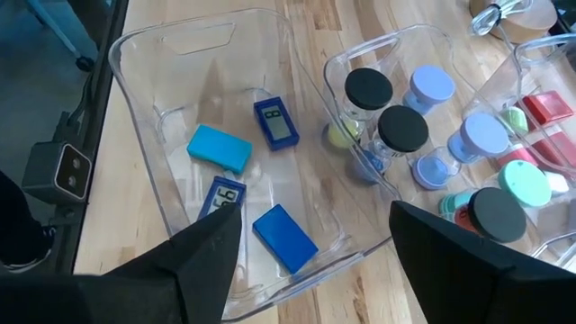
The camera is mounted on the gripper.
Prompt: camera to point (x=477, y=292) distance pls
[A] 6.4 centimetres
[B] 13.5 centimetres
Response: A

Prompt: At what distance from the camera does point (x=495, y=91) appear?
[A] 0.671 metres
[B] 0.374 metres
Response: B

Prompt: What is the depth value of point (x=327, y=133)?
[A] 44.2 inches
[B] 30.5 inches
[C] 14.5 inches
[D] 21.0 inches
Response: C

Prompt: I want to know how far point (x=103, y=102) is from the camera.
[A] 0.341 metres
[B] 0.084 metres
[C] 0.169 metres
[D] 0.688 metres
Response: A

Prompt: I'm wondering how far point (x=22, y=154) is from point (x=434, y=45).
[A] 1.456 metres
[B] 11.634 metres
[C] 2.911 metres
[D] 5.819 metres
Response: A

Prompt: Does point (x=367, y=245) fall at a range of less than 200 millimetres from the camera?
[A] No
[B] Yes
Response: A

